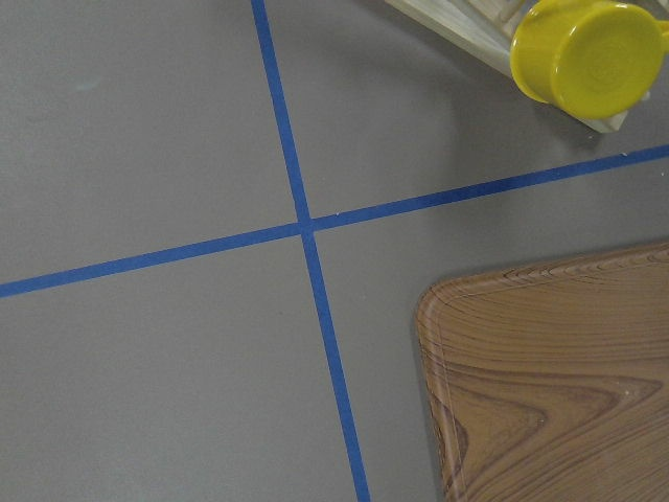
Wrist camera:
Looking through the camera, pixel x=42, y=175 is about 15.0 inches away.
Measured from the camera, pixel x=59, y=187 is 15.1 inches away.
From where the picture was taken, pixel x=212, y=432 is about 15.2 inches away.
